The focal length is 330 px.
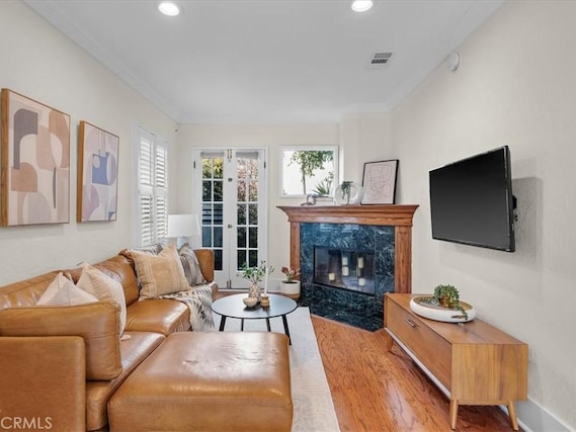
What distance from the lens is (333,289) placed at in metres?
4.18

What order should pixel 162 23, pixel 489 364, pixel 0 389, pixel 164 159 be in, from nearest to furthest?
pixel 0 389 → pixel 489 364 → pixel 162 23 → pixel 164 159

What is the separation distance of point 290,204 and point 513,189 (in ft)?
10.6

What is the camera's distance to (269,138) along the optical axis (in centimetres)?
496

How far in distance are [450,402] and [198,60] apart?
3.26 m

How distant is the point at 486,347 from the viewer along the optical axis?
6.17 ft

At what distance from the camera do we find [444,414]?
6.79ft

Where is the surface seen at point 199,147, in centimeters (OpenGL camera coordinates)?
(-134, 105, -492)

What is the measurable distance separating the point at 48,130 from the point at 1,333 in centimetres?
137

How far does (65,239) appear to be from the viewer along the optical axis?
2384 mm

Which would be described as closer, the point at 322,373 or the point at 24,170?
the point at 24,170

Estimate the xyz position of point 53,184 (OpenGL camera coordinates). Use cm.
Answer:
(-163, 22, -221)

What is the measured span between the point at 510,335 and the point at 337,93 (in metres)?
2.92

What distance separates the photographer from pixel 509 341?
75.6 inches

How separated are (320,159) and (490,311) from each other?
3272mm

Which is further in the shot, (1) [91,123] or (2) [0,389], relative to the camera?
(1) [91,123]

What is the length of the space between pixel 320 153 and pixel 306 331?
271cm

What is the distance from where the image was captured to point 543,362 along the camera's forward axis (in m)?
1.82

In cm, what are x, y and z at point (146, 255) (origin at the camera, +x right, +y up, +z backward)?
(-132, -37, -300)

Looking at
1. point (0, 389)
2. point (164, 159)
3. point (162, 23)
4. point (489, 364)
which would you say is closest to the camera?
point (0, 389)

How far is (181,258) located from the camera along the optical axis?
334 cm

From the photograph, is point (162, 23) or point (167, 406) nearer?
point (167, 406)

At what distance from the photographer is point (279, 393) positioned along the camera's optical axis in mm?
1469
